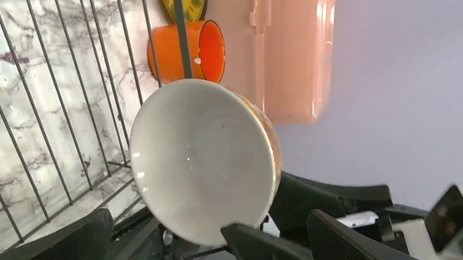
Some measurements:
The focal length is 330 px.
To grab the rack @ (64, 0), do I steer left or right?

left

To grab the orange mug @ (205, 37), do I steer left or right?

left

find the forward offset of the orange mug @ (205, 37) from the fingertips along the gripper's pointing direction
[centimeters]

37.2 cm

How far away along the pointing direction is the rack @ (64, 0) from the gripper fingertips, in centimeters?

26.5 cm

